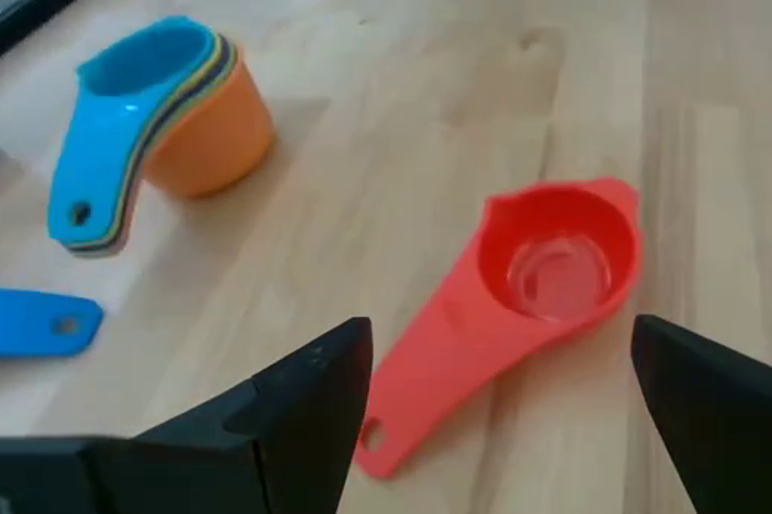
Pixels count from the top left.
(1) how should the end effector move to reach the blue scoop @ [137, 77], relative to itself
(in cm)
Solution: 17.5cm to the left, 6.1cm up and 16.5cm forward to get there.
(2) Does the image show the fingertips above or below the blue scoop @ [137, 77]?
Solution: In the image, the fingertips are below the blue scoop @ [137, 77].
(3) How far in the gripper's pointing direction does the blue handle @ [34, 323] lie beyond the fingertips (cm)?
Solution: Approx. 9.6cm.
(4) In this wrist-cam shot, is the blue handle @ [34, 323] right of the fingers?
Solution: Nope.
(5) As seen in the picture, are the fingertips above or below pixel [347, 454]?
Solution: In the picture, the fingertips are above pixel [347, 454].
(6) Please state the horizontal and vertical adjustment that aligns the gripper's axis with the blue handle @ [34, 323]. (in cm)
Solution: Aligning the claw with the blue handle @ [34, 323] in gripper coordinates takes 20.2cm to the left and 4.5cm down.
